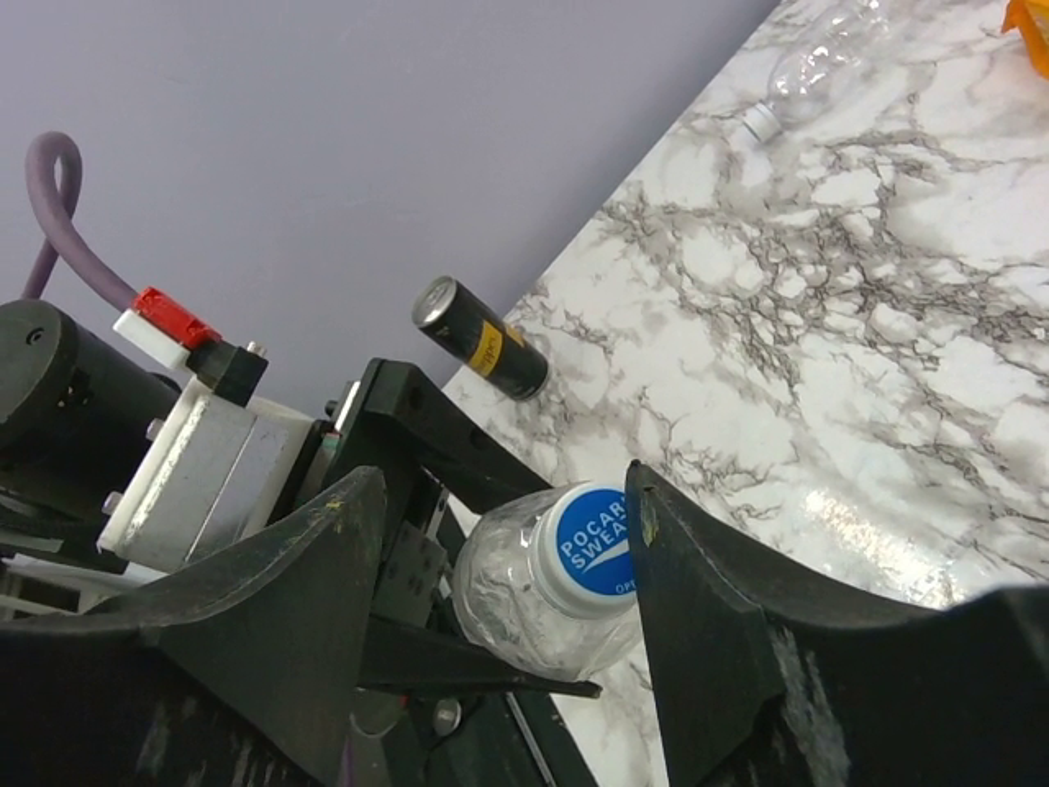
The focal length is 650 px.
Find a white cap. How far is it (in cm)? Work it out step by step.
Location: (581, 564)
Edges: (572, 490), (588, 618)
Span in the image = √((588 − 572)² + (618 − 490)²) = 129 px
Actual span ≈ 3.0 cm
Distance from the camera = focal length × actual span / span in the image = 650 × 3.0 / 129 = 15.1 cm
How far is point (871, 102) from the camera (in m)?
0.556
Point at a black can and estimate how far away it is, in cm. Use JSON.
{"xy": [449, 312], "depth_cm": 56.1}
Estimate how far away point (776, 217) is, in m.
0.563
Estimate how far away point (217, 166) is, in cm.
59.2
